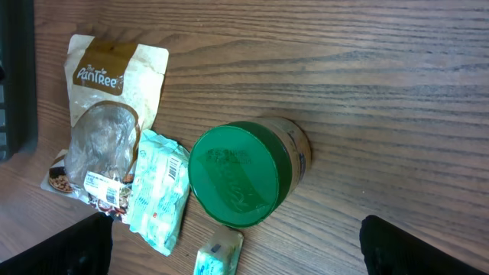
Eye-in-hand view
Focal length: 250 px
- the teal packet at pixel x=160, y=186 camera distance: 27.6 cm
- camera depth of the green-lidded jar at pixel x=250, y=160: 14.7 cm
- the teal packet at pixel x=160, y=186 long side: 12.6 cm
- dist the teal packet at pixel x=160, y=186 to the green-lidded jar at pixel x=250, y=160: 16.6 cm
